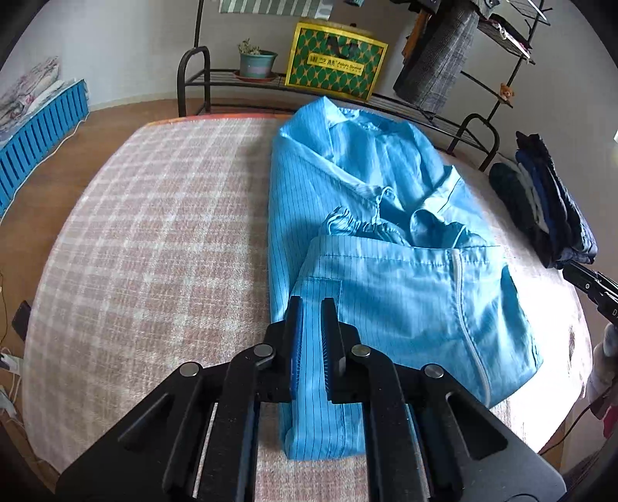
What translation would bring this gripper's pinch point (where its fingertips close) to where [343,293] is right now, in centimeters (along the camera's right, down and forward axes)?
(2.9, 0.7, 6.8)

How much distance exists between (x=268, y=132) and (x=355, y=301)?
31.6cm

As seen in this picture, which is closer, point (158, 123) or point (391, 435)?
point (391, 435)

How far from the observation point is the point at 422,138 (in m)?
0.396

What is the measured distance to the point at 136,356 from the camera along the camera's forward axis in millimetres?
150

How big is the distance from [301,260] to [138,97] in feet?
5.477

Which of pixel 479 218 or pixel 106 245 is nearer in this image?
pixel 106 245

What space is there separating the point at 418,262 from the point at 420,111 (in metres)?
1.091

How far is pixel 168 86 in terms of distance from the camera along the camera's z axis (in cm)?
102.0

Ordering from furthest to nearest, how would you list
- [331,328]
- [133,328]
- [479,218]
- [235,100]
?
1. [235,100]
2. [479,218]
3. [133,328]
4. [331,328]

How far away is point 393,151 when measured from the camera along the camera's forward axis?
1.132ft

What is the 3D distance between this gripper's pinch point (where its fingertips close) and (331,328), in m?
0.040

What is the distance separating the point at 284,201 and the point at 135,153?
12.31 inches

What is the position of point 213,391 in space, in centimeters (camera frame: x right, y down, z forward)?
(-3.1, 4.7, 6.1)

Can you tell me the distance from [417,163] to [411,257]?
0.236 metres

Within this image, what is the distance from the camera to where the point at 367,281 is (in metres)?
0.197

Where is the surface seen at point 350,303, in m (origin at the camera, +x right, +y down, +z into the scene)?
(0.035, 0.051, 0.199)

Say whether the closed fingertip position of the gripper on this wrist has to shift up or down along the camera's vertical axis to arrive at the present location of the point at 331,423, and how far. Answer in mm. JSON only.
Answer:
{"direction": "down", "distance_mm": 90}

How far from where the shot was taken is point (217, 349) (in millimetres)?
171

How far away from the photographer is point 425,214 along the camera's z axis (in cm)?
26.2

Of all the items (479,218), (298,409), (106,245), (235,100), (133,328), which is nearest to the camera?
(298,409)

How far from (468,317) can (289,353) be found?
21.5 cm

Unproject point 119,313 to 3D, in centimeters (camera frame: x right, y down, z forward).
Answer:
(-18.3, 6.7, 16.8)

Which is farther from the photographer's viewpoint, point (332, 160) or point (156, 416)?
point (332, 160)

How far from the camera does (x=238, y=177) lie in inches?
11.49

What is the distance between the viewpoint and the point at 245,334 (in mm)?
182

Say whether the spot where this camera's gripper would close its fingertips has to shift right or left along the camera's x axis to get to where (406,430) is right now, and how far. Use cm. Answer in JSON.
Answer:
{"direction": "right", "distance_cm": 2.3}
